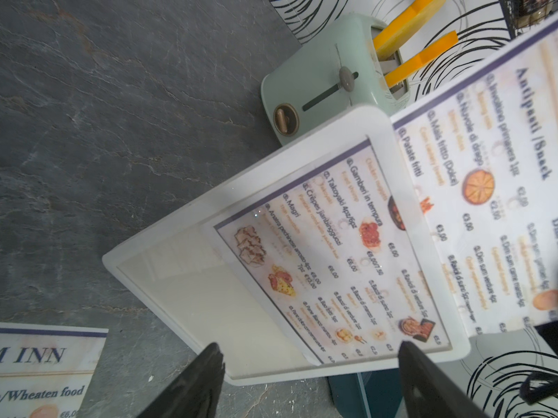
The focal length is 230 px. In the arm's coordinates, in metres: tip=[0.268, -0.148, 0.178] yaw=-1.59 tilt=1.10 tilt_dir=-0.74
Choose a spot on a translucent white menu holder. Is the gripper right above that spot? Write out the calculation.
Translucent white menu holder: pixel (179, 275)
Spot straight below the gripper: (158, 312)
Error right in the image ≈ -0.007 m (as if seen from straight overhead; perspective puts the point's pixel right of the landing spot)
Error up in the image ≈ 0.026 m
Image right, in the arm's axes = (cos(yaw), sin(yaw)) = (cos(-1.59), sin(-1.59)) = (-0.019, -1.000)
Image up, in the arm's axes = (-sin(yaw), cos(yaw)) = (1.000, -0.019)
Move = error right × image right + error up × image up = -0.007 × (-0.019, -1.000) + 0.026 × (1.000, -0.019) = (0.026, 0.007) m
Target = tip + move = (0.268, -0.148) + (0.026, 0.007) = (0.294, -0.141) m
Distance to move = √(0.026² + 0.007²) = 0.027 m
Lined up (within 0.02 m)? 0.027 ≥ 0.02, so no
